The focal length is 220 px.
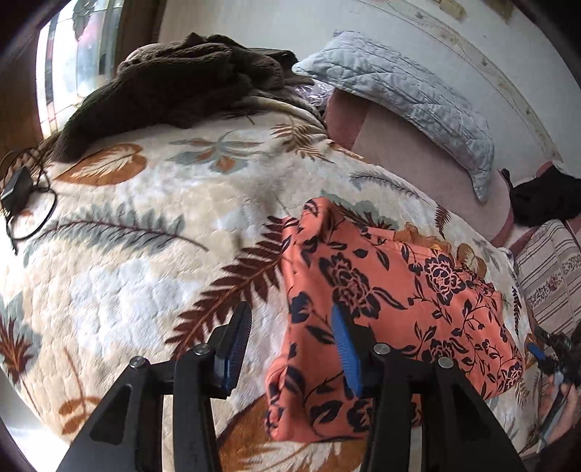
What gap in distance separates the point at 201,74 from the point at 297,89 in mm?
315

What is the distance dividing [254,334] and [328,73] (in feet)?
1.743

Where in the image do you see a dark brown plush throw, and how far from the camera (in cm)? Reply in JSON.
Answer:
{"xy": [174, 84], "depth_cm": 28.5}

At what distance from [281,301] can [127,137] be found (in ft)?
1.243

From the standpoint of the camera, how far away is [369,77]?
368 millimetres

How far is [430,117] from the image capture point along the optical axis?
1.243 ft

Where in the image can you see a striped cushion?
(552,269)

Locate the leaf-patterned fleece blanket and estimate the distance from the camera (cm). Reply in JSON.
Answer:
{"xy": [153, 232], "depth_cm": 19.8}

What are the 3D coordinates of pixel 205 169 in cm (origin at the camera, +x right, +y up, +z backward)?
(-11.7, 11.2, -28.1)

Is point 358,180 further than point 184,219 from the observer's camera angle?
Yes

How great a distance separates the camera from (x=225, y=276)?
7.66 inches

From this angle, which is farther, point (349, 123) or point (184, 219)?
point (349, 123)

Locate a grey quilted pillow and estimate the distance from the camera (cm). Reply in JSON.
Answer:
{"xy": [410, 98], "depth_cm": 36.7}

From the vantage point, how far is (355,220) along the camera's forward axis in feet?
1.077

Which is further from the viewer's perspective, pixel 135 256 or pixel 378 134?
pixel 378 134

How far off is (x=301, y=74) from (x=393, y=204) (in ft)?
1.186

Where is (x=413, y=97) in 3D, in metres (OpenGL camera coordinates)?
(0.286, 0.351, -0.363)

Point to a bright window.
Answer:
(73, 58)

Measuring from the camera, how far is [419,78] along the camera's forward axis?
38.2cm

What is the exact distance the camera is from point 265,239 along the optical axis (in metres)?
0.240

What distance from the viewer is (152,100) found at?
27.5 cm

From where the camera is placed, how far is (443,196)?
0.536m

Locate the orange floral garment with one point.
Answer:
[392,301]
